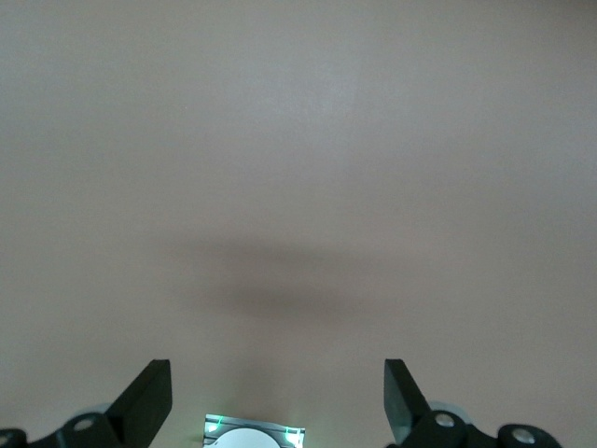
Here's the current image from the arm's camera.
The depth of the spot at pixel (289, 119) is 588 mm.
The distance from the spot at pixel (280, 361) to the spot at pixel (97, 59) is 602 mm.
From the lens, the spot at pixel (97, 59) is about 576 mm away.
The photo places the spot at pixel (434, 263) at a depth of 630 mm.
Judging by eye, the spot at pixel (302, 272) is 637 mm from the camera.
Relative to the camera, the spot at pixel (40, 416) sits at a depth of 705 mm.
The spot at pixel (427, 246) has a depth from the camera of 624 mm.
